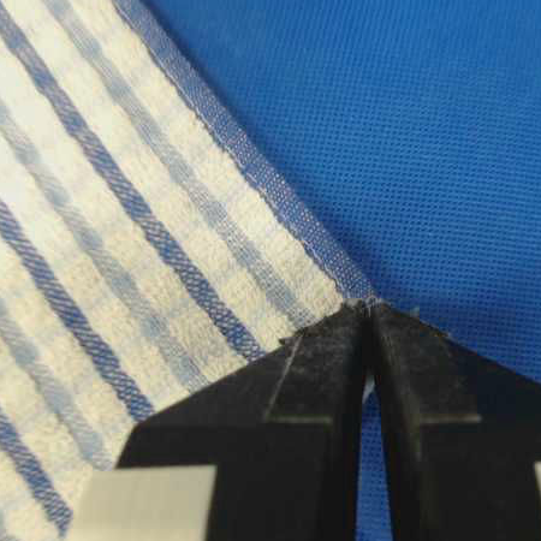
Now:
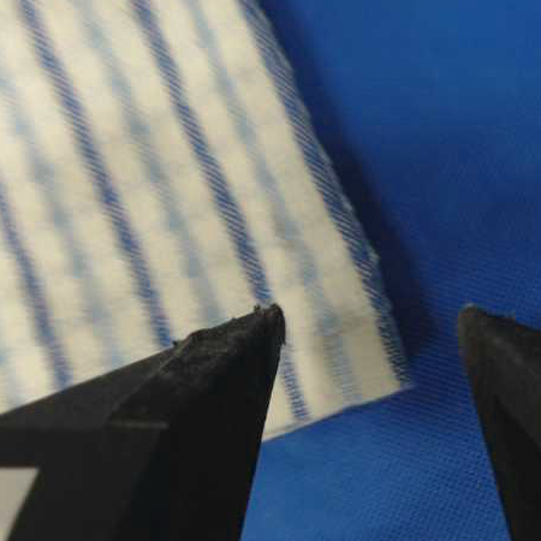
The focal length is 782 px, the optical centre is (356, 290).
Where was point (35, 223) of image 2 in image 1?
out of view
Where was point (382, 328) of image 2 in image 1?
out of view
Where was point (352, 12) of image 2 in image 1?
out of view
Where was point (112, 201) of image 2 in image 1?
out of view
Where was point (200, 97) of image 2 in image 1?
out of view
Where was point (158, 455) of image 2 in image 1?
on the gripper
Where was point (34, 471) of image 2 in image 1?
on the gripper
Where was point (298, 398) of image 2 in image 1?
out of view
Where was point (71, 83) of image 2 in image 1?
out of view
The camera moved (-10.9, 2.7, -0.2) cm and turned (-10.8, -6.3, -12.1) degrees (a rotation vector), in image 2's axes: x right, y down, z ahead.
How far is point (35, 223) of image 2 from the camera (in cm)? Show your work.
Match in image 1: out of view, so can't triangulate
Estimated depth ≈ 19.4 cm
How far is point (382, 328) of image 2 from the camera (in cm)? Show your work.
Match in image 1: out of view, so can't triangulate
Estimated depth ≈ 18.2 cm
